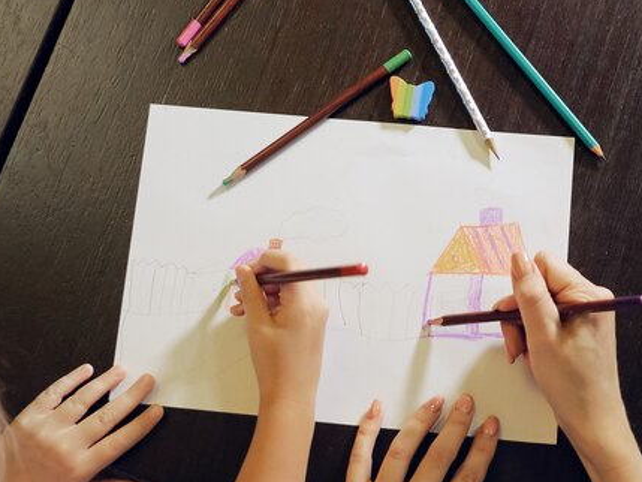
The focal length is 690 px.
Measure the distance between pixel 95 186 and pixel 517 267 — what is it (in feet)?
1.30

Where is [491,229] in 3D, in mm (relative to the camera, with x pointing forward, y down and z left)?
(648, -10, -158)

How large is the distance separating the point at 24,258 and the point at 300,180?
27 centimetres

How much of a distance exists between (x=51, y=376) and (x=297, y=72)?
368 mm

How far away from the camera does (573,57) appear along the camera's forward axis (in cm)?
66

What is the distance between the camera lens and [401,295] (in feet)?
2.11

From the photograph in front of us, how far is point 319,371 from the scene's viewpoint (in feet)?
2.08

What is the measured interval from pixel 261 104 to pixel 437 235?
0.21m

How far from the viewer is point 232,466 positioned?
2.04 ft

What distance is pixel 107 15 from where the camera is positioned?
2.24ft

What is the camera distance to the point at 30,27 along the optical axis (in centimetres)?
68

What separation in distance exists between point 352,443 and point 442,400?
90mm

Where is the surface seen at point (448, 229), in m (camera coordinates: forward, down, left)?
(0.65, -0.01, -0.12)

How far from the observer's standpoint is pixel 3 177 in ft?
2.18

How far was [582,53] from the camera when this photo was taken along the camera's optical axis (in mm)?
663

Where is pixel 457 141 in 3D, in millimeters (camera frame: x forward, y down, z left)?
(661, -95, -129)

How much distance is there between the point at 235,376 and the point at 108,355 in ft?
0.40

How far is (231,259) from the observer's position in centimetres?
65
